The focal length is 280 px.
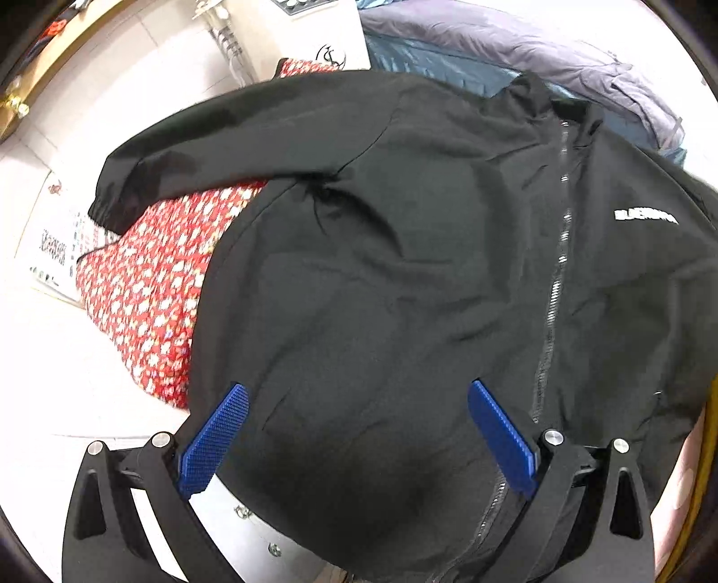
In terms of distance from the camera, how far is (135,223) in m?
0.237

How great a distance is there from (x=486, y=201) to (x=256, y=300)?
245 mm

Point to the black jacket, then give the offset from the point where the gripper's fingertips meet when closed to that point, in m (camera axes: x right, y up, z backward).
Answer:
(404, 278), offset (0.042, 0.056, -0.116)

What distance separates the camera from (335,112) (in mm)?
232

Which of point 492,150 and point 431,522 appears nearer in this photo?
point 431,522

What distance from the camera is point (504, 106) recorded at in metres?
0.278

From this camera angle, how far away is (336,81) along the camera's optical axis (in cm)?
23.7

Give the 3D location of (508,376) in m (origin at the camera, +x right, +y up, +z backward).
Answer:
(0.133, -0.066, -0.212)

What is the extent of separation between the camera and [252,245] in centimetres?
23.1

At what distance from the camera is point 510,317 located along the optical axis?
0.227 meters

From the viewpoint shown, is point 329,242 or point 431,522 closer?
point 431,522

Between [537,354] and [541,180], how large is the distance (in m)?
0.195

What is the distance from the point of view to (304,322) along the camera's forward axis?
236 mm

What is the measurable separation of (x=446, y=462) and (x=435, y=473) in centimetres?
1.3

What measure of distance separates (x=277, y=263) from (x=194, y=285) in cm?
8.1

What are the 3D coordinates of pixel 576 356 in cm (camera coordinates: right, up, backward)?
(21.2, -5.3, -20.2)

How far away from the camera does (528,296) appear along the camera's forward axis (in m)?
0.229

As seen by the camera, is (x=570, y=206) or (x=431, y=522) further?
(x=570, y=206)
